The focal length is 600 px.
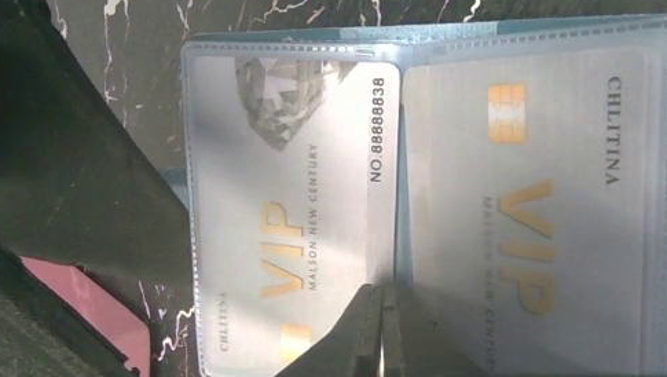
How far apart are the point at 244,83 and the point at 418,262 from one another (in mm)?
61

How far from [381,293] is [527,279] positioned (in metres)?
0.033

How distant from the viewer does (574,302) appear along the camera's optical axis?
10.5 cm

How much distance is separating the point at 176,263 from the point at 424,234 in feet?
0.249

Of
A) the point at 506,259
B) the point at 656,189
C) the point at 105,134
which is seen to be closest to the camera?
the point at 656,189

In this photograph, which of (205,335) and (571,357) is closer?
(571,357)

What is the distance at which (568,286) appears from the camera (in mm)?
105

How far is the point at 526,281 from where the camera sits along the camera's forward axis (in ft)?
0.367

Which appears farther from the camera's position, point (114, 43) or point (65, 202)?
point (114, 43)

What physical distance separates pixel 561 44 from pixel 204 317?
119 mm

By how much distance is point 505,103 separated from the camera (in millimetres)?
111

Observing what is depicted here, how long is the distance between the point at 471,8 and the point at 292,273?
0.078m

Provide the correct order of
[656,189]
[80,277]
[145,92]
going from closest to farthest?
[656,189]
[145,92]
[80,277]

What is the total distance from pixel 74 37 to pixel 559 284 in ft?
0.706

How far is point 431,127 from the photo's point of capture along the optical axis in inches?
4.97

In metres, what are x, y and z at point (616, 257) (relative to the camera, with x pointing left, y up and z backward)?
(-0.049, -0.012, -0.099)

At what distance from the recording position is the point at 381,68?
135 millimetres

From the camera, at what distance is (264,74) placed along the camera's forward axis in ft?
0.485

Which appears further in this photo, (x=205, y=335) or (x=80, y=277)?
(x=80, y=277)

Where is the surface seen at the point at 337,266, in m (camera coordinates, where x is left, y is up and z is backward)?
(-0.001, -0.020, -0.151)

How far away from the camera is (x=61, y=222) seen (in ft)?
0.539

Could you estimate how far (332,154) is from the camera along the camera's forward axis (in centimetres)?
14.5

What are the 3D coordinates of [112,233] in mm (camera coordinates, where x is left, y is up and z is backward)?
(59, -12, -166)
